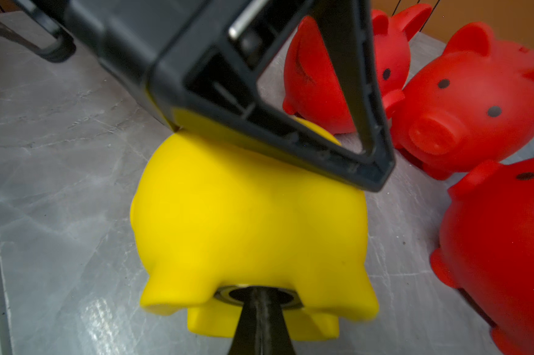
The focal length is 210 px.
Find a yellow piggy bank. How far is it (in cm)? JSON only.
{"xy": [240, 220], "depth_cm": 7.2}
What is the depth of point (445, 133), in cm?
16.3
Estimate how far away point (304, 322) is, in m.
0.105
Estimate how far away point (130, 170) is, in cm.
18.2
